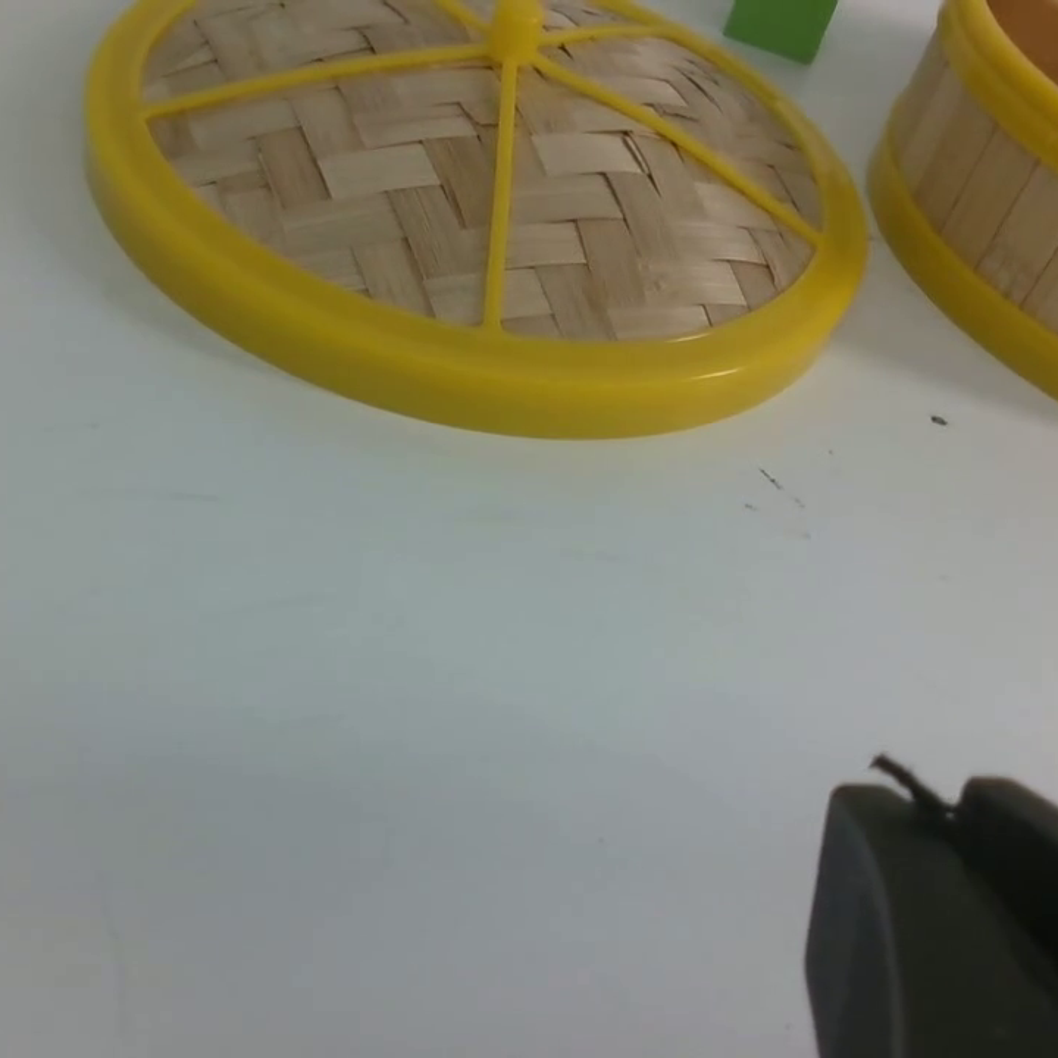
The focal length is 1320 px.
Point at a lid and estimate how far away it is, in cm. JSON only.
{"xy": [479, 207], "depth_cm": 32.5}
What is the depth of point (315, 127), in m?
0.335
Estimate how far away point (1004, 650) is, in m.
0.293
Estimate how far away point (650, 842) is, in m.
0.239
